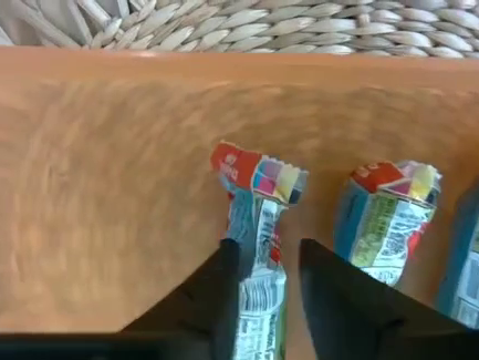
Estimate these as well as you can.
Question: left or right of the gripper, the peach tray near (58, 199)? Format: JSON
Answer: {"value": "left"}

Question: how to center the jaws on the silver-blue bar near (258, 237)? left or right, up or down, how much
Give it in cm. Format: JSON Count left and down as positive.
Answer: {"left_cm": 0.6, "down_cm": -0.7}

Question: Vertically, in the tool's frame, how far is it from the tool tip's line to the peach tray near (58, 199)? Give it in cm. Format: JSON Count down as positive.
Answer: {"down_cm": -0.5}

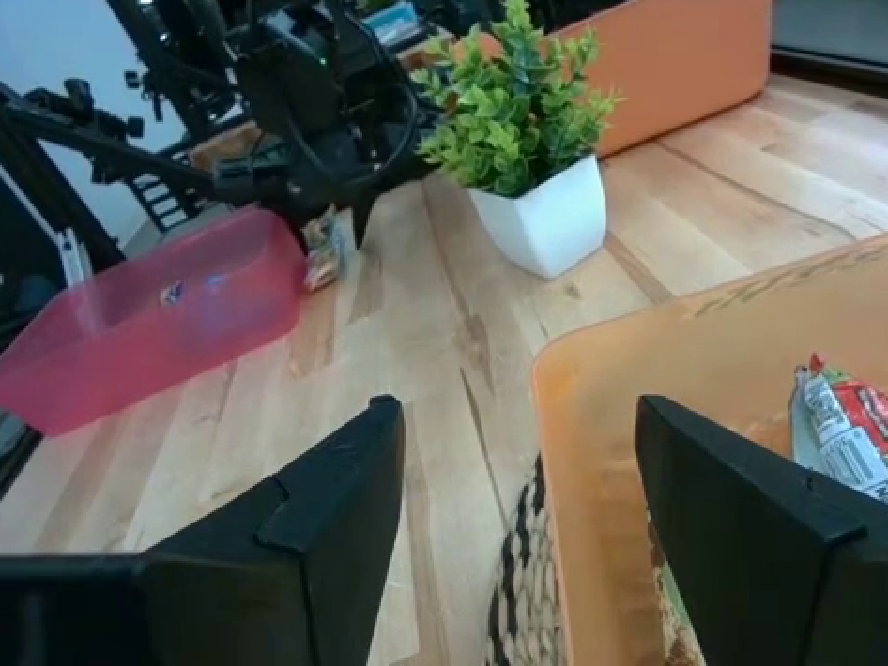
Question: left or right of the gripper, the orange bin near (667, 348)? Format: JSON
Answer: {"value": "right"}

